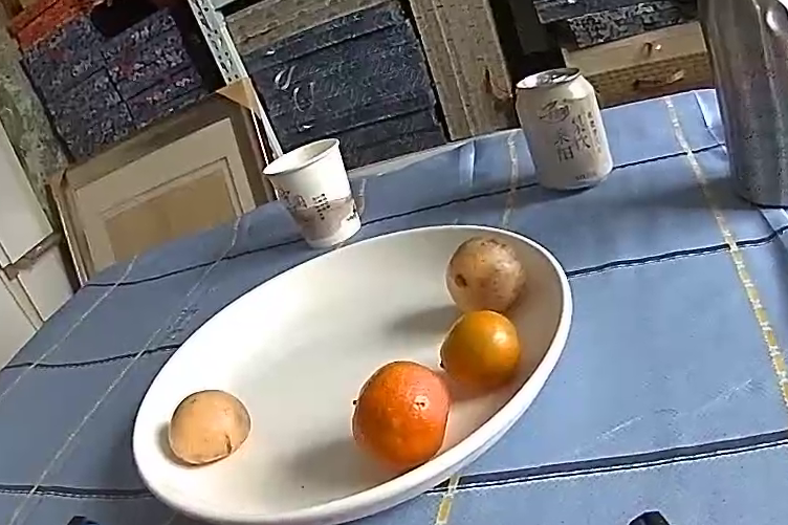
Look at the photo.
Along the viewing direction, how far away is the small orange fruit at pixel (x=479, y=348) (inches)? 11.8 in.
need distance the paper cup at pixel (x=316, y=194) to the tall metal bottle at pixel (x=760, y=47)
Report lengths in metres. 0.377 m.
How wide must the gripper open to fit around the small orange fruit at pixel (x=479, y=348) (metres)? 0.039 m.
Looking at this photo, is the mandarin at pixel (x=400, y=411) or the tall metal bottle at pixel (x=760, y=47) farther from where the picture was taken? The tall metal bottle.
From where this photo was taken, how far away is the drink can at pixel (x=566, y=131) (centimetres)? 45.9 cm.
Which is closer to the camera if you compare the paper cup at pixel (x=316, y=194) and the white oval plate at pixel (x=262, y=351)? The white oval plate.
